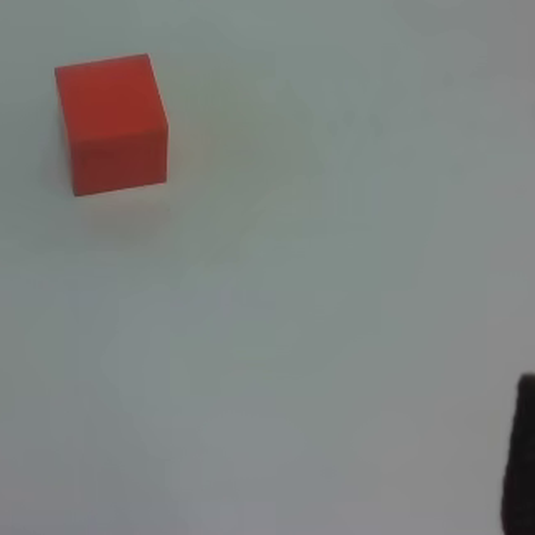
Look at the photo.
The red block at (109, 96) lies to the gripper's left.
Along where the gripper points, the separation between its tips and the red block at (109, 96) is 0.284 m.
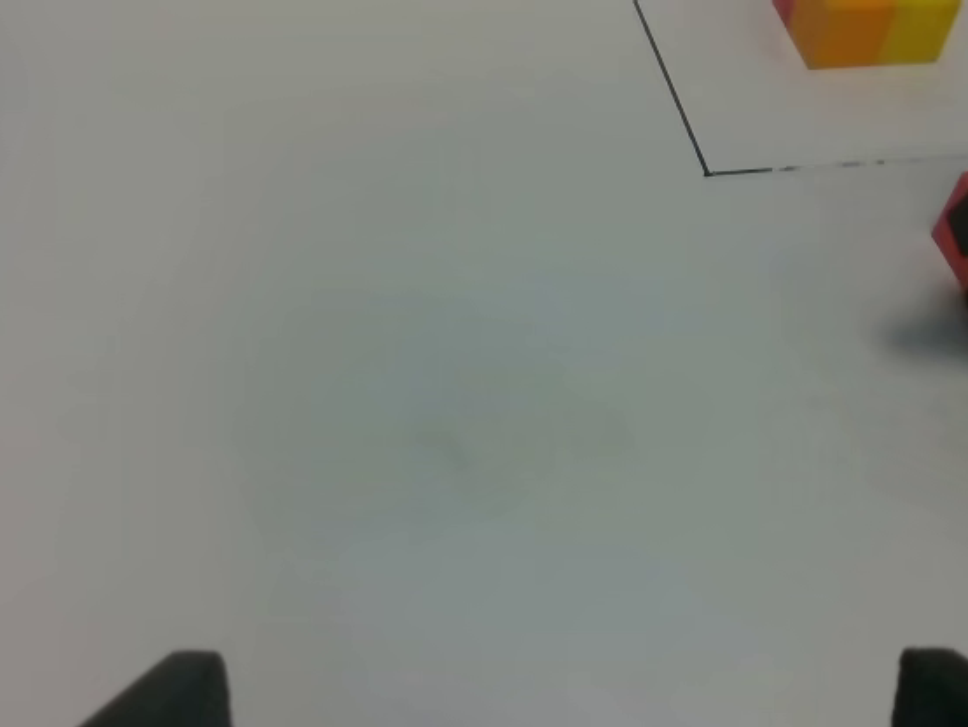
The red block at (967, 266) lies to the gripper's right.
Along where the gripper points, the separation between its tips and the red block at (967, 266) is 0.379 m.
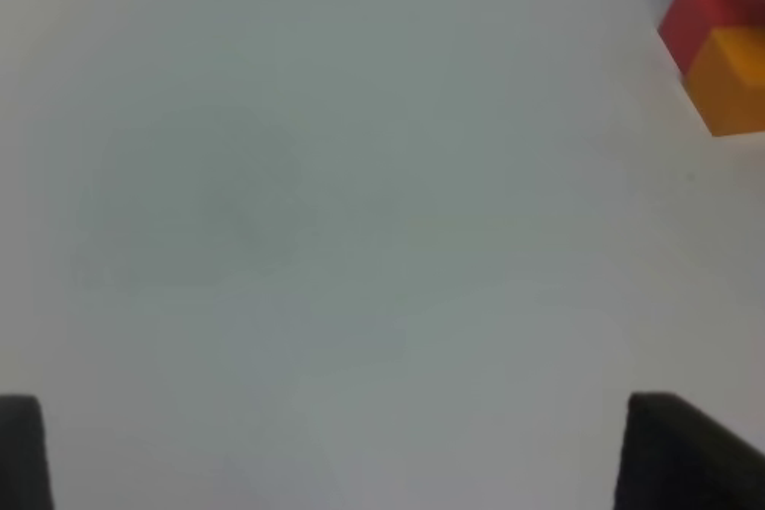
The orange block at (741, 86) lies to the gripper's right.
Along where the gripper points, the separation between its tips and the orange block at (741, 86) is 0.334 m.
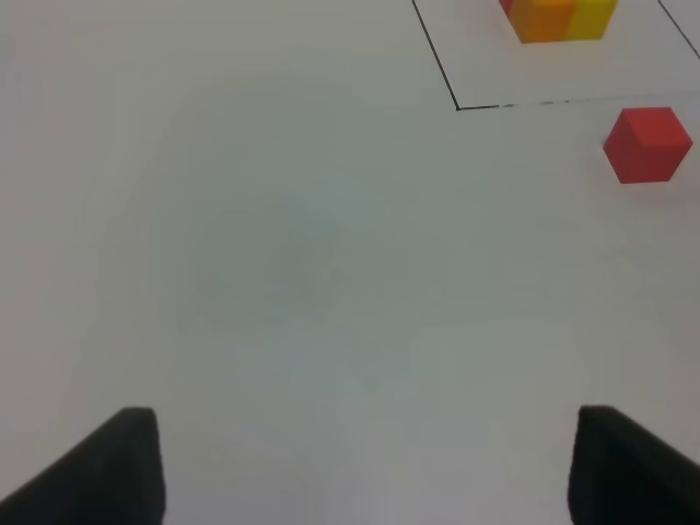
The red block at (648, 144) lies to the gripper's right.
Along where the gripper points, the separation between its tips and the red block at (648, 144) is 0.364 m.
